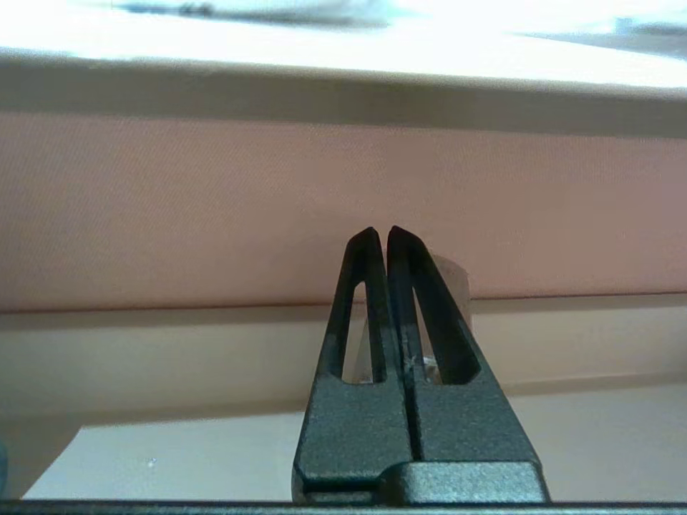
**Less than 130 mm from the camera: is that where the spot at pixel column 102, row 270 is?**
No

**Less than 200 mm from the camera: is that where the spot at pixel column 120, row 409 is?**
No

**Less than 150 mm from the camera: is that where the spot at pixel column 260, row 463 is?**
No

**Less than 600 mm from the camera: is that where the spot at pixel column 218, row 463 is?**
Yes

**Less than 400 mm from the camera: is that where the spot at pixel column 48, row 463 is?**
Yes

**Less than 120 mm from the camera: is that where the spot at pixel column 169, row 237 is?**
No

